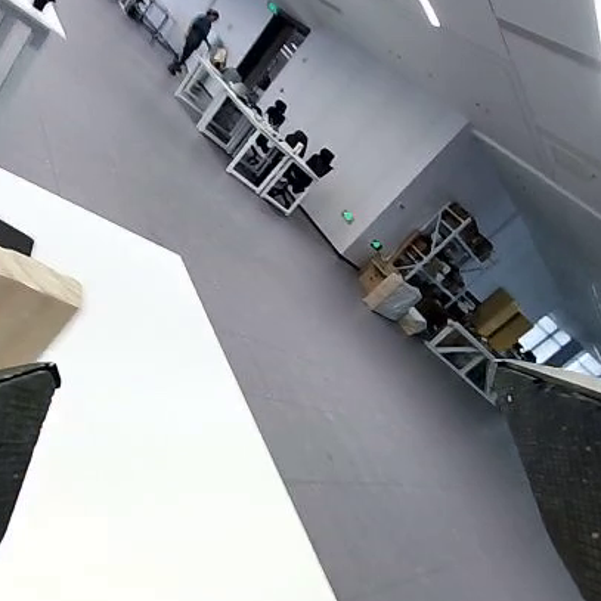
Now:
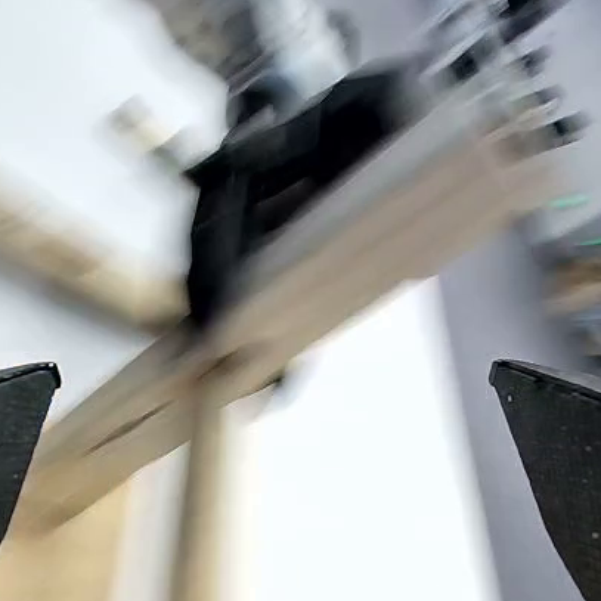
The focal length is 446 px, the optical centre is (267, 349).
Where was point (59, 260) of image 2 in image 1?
out of view
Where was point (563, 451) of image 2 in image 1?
on the gripper
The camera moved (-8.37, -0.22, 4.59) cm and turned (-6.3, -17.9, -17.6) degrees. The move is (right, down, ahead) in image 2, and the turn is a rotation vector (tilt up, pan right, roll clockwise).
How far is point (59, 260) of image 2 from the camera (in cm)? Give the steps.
Same point in image 1: out of view, so can't triangulate
Depth by eye: about 27.8 cm
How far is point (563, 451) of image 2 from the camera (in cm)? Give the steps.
Same point in image 1: it moves with the camera, so can't triangulate
Depth by eye: about 7.4 cm
